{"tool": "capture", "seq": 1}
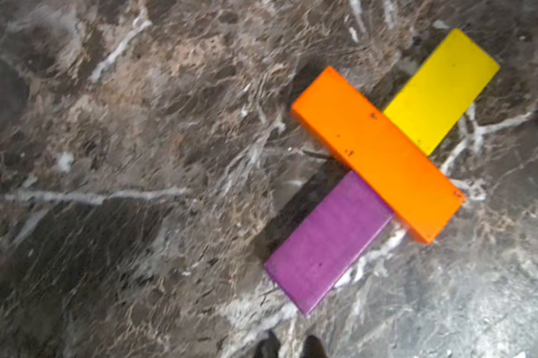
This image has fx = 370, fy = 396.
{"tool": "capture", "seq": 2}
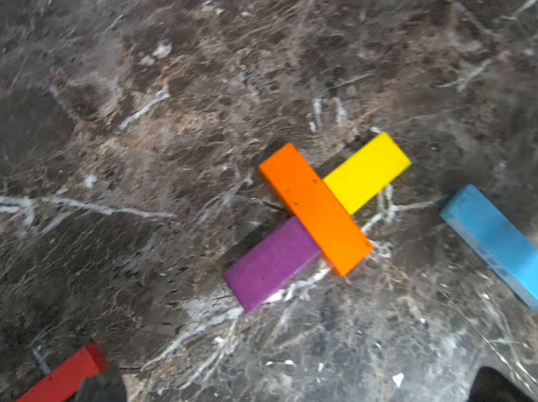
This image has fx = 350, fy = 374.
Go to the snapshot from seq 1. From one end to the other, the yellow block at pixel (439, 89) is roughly 6 cm.
